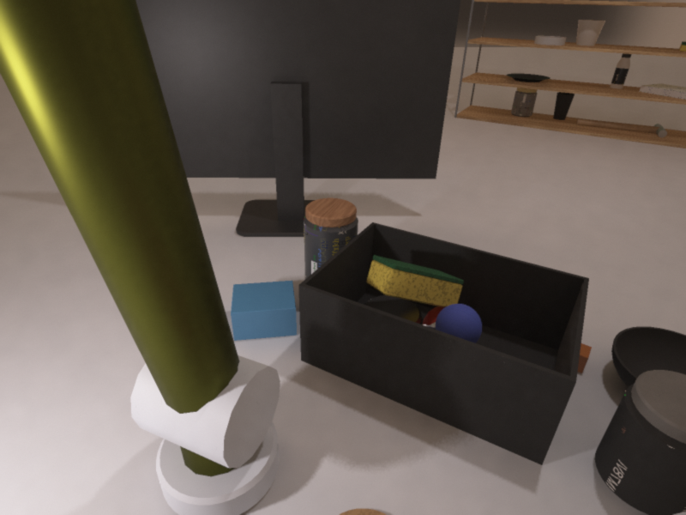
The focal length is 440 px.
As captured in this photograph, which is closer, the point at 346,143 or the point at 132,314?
the point at 132,314

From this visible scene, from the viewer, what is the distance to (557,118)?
5.896 ft

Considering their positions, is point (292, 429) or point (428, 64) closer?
point (292, 429)

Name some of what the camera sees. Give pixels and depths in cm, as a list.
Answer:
- sponge (413,282): 53.9 cm
- monitor (303,92): 81.2 cm
- ball (460,322): 48.6 cm
- box (263,310): 58.7 cm

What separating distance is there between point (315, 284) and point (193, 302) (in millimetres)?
259

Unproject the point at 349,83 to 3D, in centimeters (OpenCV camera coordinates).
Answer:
(1.2, -32.2, 80.8)

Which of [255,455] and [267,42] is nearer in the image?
[255,455]

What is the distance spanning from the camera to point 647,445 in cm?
38.1

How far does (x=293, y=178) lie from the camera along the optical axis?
34.19 inches

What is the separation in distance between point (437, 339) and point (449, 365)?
3.2 cm

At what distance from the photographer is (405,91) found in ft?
2.69

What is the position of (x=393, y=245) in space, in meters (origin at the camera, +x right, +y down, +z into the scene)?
(0.076, -0.018, 0.660)

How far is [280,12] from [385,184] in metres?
0.50

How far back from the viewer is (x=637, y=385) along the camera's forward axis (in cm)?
39.9

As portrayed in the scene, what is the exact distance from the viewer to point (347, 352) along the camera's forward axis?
0.52m

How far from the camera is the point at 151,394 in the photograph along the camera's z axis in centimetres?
36.2

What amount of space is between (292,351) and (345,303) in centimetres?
14.3

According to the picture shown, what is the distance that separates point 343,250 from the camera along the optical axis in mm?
589
